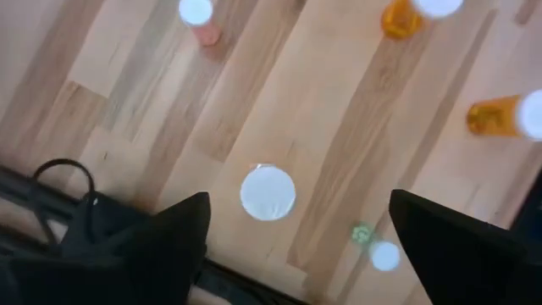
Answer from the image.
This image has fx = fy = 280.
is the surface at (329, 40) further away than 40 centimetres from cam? nope
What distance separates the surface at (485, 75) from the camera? around 29.7 centimetres
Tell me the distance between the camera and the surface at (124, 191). around 28.0 centimetres
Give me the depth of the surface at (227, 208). around 28.8 centimetres
